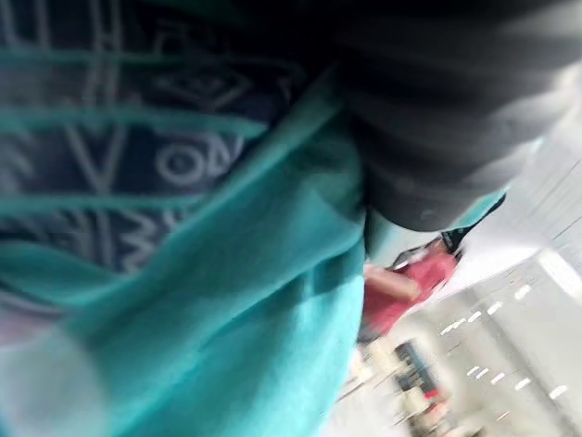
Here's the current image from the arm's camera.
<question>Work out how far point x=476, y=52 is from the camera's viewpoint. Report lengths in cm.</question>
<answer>about 8.9 centimetres</answer>
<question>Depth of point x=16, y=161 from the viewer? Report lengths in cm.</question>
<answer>about 9.6 centimetres</answer>
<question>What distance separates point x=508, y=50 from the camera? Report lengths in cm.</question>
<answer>about 8.7 centimetres</answer>
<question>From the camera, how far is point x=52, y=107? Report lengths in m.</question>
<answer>about 0.098 metres</answer>
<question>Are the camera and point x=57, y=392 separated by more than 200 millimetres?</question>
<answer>no</answer>
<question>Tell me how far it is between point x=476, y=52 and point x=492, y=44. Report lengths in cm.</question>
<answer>about 0.4 centimetres</answer>
